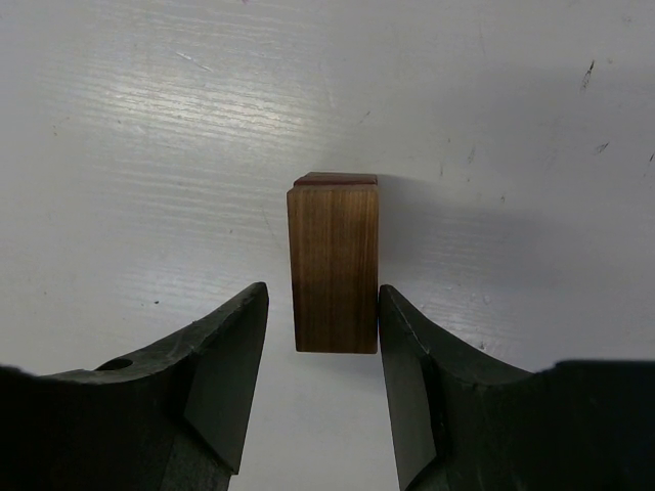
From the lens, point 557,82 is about 15.5 cm away.
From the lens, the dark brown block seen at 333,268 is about 13.9 cm away.
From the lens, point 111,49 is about 16.6 cm away.
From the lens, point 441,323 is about 18.6 cm away.
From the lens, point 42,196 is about 18.6 cm away.
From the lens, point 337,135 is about 16.7 cm away.
